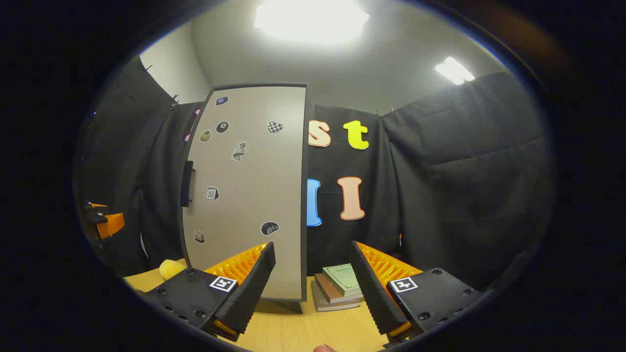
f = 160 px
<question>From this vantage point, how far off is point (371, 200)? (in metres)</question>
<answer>Around 1.017 m.</answer>
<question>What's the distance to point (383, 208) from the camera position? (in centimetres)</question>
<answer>Around 90.9 cm.</answer>
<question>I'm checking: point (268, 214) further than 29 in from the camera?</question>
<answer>No.</answer>
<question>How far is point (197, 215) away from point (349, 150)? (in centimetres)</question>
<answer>Around 105.6 cm.</answer>
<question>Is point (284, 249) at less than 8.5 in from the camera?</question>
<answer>No.</answer>
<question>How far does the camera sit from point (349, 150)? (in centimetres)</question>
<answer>Around 113.6 cm.</answer>
